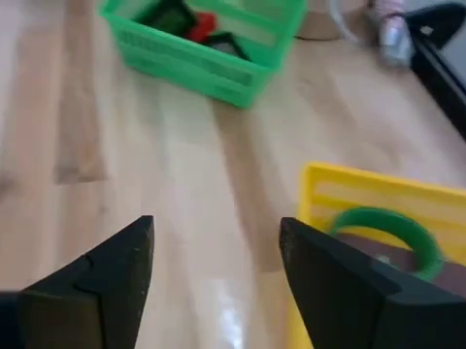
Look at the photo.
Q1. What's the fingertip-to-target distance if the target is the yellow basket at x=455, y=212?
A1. ~183 mm

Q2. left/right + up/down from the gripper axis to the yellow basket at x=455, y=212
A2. right by 159 mm, down by 36 mm

